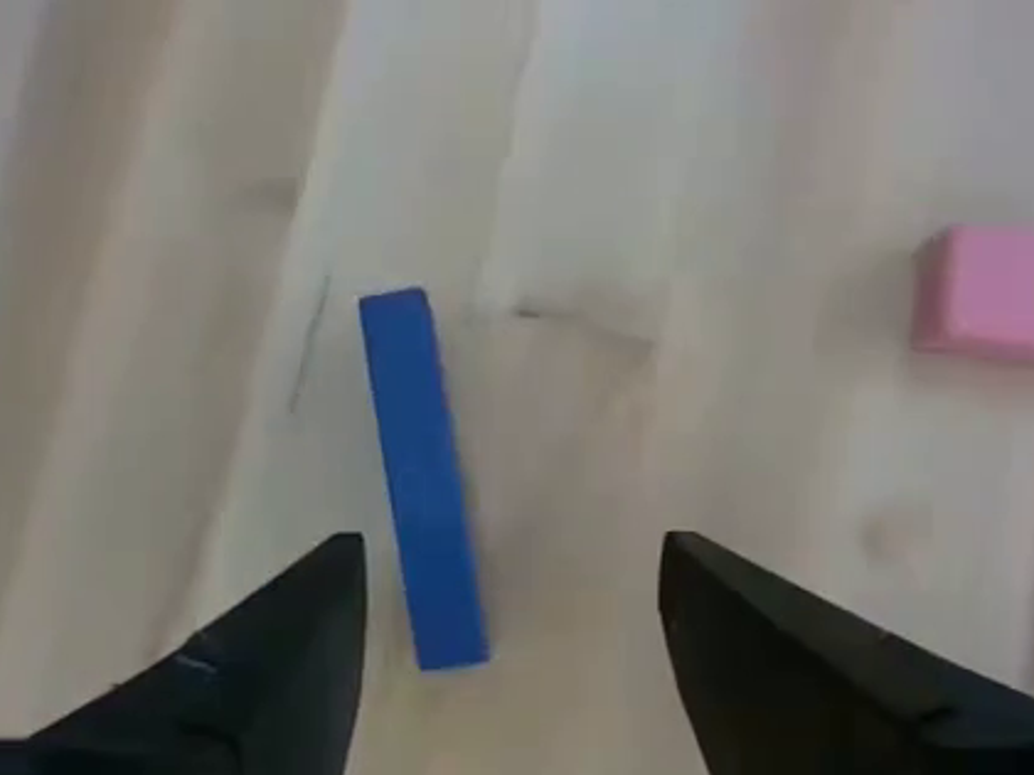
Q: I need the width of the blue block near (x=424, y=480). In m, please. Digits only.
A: 0.014
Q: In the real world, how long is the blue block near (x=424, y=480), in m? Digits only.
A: 0.075
